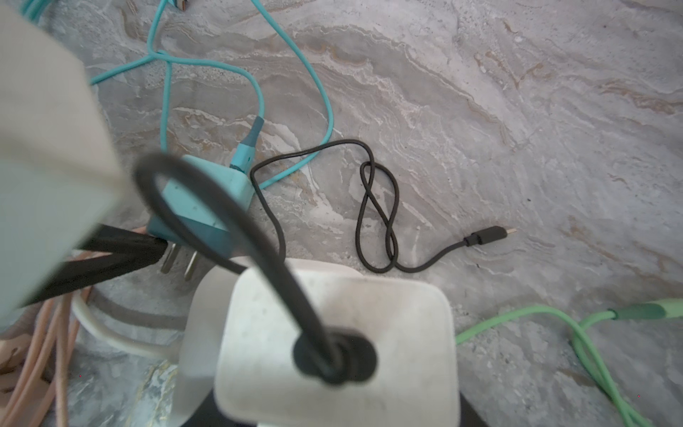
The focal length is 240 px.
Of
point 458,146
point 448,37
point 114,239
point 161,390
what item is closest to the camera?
point 114,239

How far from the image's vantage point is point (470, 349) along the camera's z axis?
0.138 metres

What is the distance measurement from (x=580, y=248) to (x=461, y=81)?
0.132 m

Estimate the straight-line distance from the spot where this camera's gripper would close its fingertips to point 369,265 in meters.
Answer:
0.063

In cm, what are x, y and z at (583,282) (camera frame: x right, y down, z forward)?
(15.8, 4.2, 14.6)

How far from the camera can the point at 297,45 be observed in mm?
193

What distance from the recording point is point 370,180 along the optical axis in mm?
161

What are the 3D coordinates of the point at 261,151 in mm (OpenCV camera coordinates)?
(-45, -38, 171)

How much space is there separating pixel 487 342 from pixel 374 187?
0.109 m

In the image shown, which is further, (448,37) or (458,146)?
(448,37)

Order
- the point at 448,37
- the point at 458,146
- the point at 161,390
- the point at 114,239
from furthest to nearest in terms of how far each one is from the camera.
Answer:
the point at 448,37, the point at 458,146, the point at 161,390, the point at 114,239

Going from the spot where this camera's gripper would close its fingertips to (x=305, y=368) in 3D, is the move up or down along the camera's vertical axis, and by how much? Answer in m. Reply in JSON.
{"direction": "up", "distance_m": 0.017}

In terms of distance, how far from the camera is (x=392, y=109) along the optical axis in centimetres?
17.7

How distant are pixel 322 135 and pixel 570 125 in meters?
0.179

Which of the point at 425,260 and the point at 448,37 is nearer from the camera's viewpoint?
the point at 425,260

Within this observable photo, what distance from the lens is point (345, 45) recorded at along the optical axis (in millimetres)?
192

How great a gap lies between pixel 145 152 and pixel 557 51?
0.321 meters

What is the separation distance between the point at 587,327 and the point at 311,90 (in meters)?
0.219

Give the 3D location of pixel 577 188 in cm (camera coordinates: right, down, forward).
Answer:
(17.0, -1.3, 16.0)

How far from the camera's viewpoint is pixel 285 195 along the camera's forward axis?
0.534 feet

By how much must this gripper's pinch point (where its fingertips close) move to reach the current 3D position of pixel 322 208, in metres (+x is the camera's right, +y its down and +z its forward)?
(-0.001, -0.051, 0.066)

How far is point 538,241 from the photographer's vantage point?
152mm

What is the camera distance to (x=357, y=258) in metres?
0.152

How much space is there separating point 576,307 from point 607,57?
0.182 meters

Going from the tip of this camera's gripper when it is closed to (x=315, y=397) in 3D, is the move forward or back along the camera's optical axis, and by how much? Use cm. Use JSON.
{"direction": "back", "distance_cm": 4.1}

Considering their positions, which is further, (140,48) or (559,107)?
(140,48)

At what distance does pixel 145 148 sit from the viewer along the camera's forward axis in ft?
0.568
